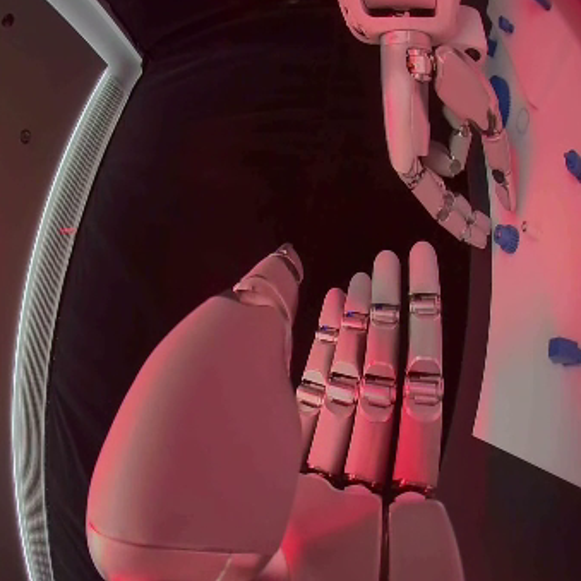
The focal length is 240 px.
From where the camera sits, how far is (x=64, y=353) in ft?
2.425

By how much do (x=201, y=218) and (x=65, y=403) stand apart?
929 millimetres

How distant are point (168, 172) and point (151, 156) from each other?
0.565 ft

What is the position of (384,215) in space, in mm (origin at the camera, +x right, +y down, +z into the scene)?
(250, -163, 589)

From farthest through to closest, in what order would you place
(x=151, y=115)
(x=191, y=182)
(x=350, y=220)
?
(x=151, y=115) → (x=191, y=182) → (x=350, y=220)

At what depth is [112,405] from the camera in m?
0.629

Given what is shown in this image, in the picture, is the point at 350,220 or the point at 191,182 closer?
the point at 350,220

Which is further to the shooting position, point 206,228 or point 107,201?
point 107,201

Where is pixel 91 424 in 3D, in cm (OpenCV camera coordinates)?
(-77.9, 40.2, 62.8)

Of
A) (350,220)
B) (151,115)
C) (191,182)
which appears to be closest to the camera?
(350,220)

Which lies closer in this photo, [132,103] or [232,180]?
[232,180]

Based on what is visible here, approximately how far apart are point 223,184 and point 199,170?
129 millimetres

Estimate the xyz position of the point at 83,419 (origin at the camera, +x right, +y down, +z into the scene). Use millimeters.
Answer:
(-847, 399, 639)

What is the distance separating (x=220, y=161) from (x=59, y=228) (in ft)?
3.154

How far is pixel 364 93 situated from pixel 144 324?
948mm

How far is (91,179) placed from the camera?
3.136ft

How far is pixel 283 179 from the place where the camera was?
65.6cm

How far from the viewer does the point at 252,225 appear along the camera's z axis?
646mm

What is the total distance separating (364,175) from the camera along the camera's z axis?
59.8 cm

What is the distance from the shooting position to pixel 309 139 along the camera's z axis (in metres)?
0.668

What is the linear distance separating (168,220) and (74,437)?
2.833 feet

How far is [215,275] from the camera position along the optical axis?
64.0 cm

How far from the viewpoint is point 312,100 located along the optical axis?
2.307 ft
